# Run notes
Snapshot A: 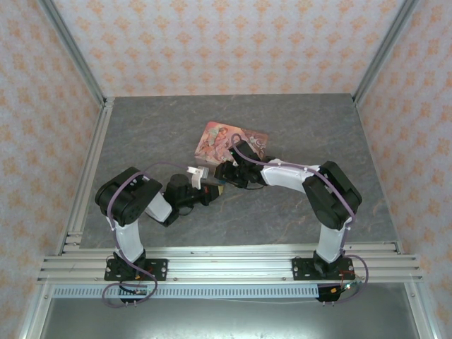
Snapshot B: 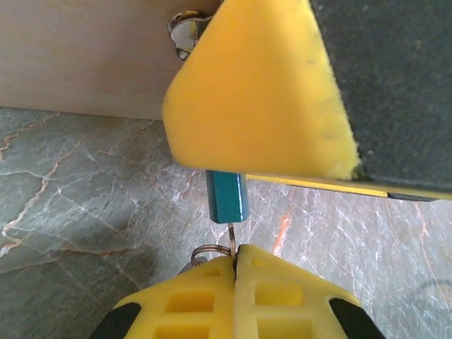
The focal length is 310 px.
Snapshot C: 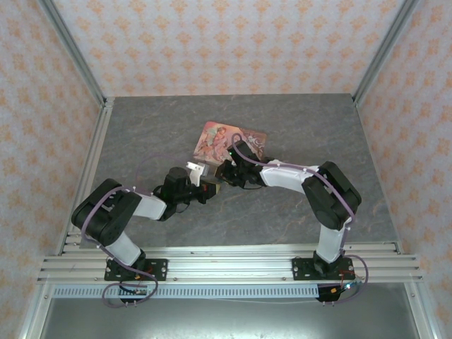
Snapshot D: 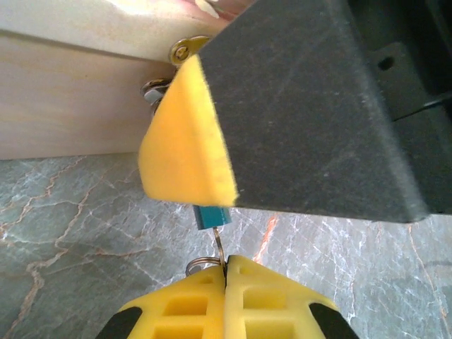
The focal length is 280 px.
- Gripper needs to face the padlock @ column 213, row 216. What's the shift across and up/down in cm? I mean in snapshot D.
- Left by 0 cm / up by 2 cm.
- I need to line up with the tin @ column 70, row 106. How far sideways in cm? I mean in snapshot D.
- Left by 5 cm.
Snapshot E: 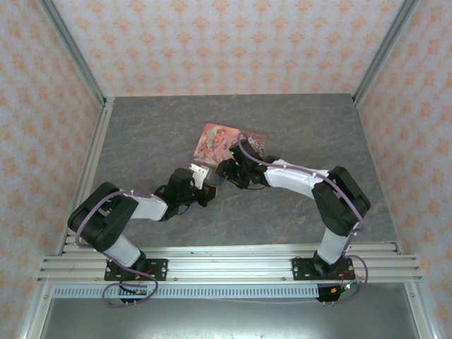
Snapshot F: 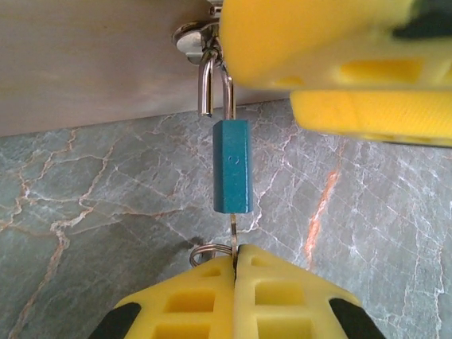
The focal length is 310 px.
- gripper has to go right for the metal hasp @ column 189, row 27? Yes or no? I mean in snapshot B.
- No.
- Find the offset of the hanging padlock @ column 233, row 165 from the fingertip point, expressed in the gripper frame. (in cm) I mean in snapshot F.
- Left by 0 cm / up by 3 cm / forward by 0 cm.
